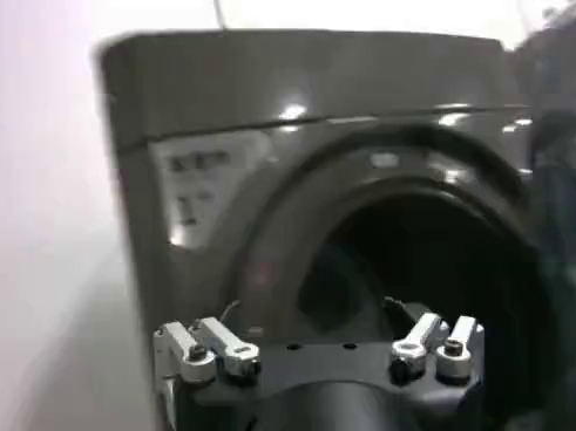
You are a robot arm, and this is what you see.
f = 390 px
Where along the depth axis is point x=167, y=255, counting from the camera? Don't use digits.
Answer: forty-three centimetres
depth from camera for point x=53, y=309
Don't use digits.
Answer: one hundred three centimetres
Where along the depth axis is point x=235, y=69, counting from the camera? Don't use digits.
Answer: forty-eight centimetres
